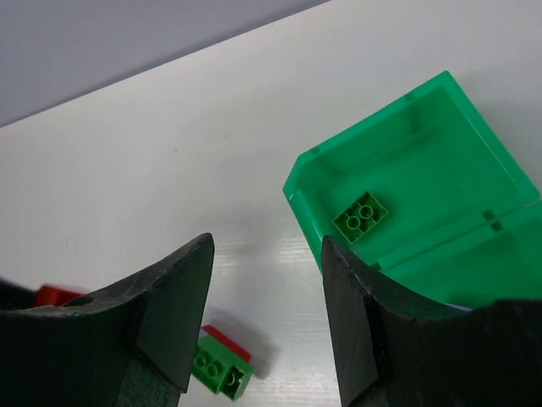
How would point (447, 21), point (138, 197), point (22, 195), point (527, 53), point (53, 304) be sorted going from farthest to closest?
1. point (22, 195)
2. point (138, 197)
3. point (447, 21)
4. point (527, 53)
5. point (53, 304)

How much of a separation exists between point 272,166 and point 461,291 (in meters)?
0.231

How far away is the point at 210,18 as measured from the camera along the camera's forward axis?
0.449 m

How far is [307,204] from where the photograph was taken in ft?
1.057

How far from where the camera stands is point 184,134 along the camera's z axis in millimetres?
458

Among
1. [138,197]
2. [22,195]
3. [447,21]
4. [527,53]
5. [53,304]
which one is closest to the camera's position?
[53,304]

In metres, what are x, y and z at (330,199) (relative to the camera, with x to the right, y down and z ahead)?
(0.063, -0.005, 0.355)

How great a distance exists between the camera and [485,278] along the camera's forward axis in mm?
283

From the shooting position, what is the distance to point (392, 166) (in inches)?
13.10

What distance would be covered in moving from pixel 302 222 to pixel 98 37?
0.404 m

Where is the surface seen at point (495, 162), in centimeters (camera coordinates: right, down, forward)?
(16.1, -2.9, 23.4)

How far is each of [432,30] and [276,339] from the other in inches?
14.47

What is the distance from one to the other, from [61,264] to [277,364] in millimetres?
376

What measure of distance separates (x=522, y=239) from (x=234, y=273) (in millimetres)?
285

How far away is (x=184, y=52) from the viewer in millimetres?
499

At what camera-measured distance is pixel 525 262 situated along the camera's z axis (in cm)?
27.3

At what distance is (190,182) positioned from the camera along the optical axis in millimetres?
439

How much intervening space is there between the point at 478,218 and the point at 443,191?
8.1 centimetres

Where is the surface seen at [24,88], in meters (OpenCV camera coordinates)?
(-0.428, -0.199, 0.580)

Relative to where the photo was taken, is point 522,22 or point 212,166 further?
point 212,166

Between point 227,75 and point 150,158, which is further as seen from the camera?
point 150,158

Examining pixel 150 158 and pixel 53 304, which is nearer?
pixel 53 304

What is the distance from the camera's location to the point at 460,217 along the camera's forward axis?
11.81 inches
